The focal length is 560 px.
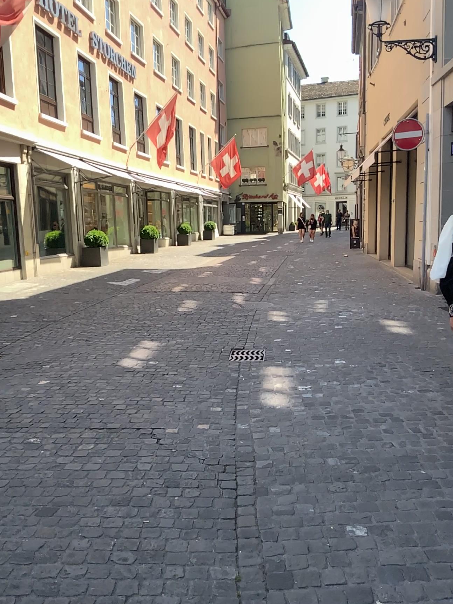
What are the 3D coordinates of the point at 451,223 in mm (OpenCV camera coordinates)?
(1222, -426, 3035)

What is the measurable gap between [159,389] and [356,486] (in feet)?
7.29

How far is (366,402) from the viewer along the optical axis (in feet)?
13.8

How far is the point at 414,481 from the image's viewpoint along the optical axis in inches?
115

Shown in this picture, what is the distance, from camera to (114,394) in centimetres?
457

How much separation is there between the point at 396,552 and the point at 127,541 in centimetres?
114

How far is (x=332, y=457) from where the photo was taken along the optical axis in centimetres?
327

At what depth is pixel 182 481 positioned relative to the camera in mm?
3035

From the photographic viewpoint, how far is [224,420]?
397cm

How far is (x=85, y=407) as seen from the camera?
424cm

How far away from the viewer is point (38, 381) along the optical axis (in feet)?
16.2

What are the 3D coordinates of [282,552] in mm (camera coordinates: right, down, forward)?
(238, 1060, 2369)

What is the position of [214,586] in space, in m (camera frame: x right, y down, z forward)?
(-0.05, 1.10, 2.16)

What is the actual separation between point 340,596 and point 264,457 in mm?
1281

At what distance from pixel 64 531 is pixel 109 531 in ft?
0.66

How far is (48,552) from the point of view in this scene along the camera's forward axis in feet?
7.80

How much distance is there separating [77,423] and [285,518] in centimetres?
183
